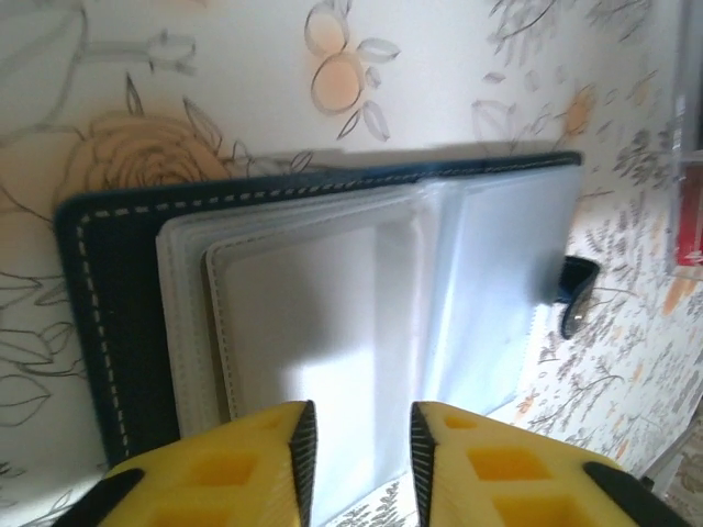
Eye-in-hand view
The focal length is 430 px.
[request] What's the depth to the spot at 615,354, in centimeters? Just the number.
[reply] 27.4
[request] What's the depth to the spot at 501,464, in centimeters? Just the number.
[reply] 6.9
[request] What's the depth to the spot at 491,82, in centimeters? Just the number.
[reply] 11.7
